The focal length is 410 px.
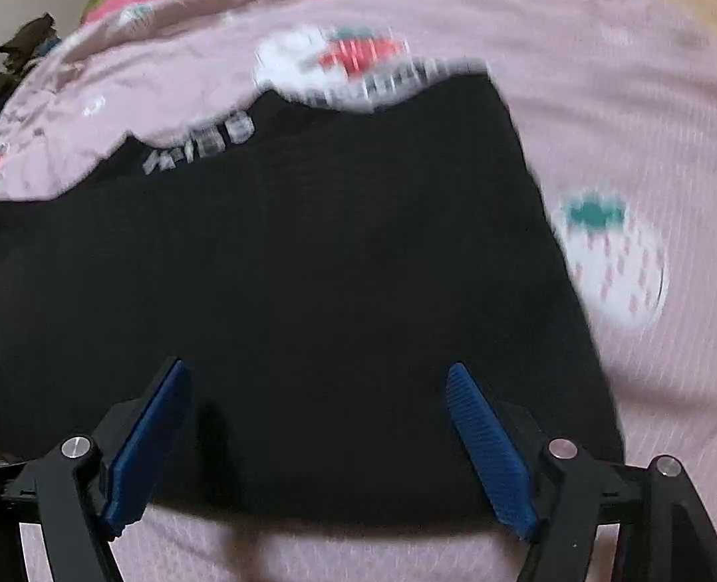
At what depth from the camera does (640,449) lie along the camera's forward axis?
112 mm

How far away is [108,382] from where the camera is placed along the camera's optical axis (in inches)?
6.26

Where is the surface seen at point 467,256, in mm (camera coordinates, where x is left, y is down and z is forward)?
(-43, -13, 156)

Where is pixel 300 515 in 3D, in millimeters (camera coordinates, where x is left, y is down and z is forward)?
(17, 76, 121)

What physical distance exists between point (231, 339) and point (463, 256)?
0.099 m

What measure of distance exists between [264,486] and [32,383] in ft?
0.480

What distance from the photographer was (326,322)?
15.5 cm

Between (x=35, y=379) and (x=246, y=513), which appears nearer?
(x=246, y=513)

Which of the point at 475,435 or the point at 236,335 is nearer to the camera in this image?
the point at 475,435

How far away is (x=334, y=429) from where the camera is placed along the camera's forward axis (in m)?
0.133

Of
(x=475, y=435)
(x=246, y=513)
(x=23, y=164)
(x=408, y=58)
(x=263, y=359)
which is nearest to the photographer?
(x=475, y=435)

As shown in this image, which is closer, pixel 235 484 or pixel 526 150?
pixel 235 484

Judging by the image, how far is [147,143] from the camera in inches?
11.36

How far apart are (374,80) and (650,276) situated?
234 millimetres

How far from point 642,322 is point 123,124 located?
45.6 centimetres

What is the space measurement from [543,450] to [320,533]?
0.082 metres

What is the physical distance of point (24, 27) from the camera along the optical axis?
1300mm

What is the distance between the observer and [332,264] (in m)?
0.168

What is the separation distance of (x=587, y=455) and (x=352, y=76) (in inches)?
11.99

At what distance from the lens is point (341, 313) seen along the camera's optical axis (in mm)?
156

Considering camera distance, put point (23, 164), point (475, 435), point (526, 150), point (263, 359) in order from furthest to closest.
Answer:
point (23, 164) > point (526, 150) > point (263, 359) > point (475, 435)

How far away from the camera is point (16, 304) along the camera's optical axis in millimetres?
198

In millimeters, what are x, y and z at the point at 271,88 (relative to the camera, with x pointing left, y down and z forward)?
(63, -149, 269)
